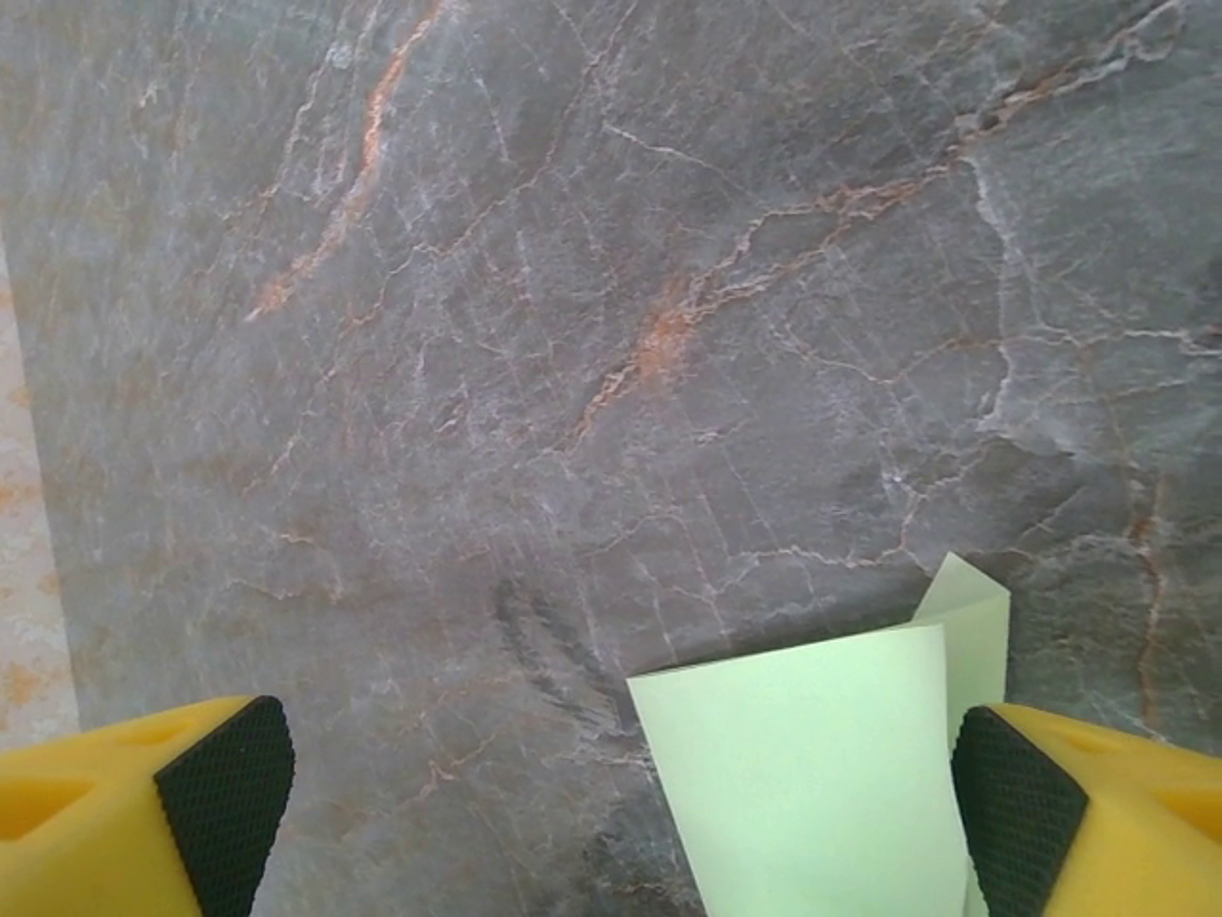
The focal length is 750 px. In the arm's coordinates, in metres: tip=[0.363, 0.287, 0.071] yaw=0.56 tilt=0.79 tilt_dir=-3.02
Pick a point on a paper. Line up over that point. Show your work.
Paper: pixel (804, 763)
Spot straight below the gripper: (821, 619)
Gap right in the image: about 0.005 m, ignoring height (the point only appears left of the landing spot because of the viewpoint)
Gap up in the image: about -0.020 m
Image right, in the arm's axes = (cos(yaw), sin(yaw)) = (cos(0.56), sin(0.56)) = (0.847, 0.531)
Image up, in the arm's axes = (-sin(yaw), cos(yaw)) = (-0.531, 0.847)
Move = gap right * image right + gap up * image up = 0.005 * (0.847, 0.531) + (-0.020) * (-0.531, 0.847) = (0.015, -0.014) m
Goal = tip + move = (0.363, 0.287) + (0.015, -0.014) = (0.378, 0.273) m
Distance to move = sqrt(0.015^2 + (-0.014)^2) = 0.021 m
Lined up before the move (within 0.02 m)? 0.021 >= 0.02, so no
